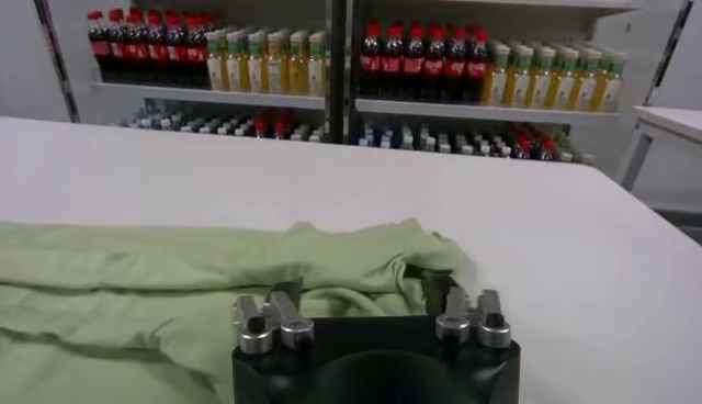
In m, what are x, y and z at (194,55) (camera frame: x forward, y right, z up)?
(1.273, -0.565, 0.531)

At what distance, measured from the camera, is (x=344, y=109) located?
1.222m

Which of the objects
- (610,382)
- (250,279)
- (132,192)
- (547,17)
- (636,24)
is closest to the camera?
(610,382)

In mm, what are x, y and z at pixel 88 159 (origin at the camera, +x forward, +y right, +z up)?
(509, -376, 66)

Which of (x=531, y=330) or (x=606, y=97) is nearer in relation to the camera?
(x=531, y=330)

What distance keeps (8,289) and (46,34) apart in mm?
1336

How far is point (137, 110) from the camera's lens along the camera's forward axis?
1559mm

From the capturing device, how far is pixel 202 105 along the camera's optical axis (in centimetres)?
157.3

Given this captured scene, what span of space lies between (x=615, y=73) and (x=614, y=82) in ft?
0.100

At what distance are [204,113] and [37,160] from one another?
1.141 meters

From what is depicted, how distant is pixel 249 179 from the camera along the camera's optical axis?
0.474 meters

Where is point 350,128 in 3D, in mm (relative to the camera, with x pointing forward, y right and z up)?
(1265, -16, 268)

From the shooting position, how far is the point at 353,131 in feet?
4.242

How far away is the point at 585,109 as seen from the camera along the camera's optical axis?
1214 millimetres

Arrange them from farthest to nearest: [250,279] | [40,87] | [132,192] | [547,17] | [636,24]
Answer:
[40,87] → [547,17] → [636,24] → [132,192] → [250,279]

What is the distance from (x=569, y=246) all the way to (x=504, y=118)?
977mm

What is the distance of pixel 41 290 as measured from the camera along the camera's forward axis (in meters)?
0.291

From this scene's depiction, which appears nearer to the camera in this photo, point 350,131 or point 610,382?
point 610,382

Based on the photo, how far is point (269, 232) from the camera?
36.0 centimetres

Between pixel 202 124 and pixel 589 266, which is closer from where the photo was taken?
pixel 589 266

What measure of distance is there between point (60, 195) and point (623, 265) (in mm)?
604

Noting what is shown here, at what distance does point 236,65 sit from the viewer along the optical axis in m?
1.272

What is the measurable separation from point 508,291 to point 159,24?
1436 mm
